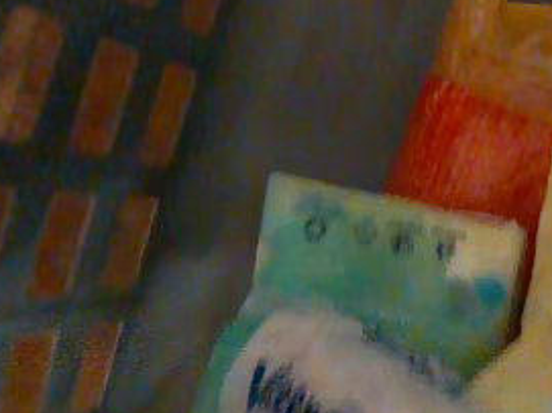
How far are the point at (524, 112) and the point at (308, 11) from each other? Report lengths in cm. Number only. 7
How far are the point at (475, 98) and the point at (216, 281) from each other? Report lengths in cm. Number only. 9
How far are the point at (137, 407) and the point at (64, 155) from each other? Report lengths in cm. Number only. 9
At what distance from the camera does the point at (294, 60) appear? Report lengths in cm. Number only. 19
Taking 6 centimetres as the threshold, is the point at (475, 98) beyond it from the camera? Yep
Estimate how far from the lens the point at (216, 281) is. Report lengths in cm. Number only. 20
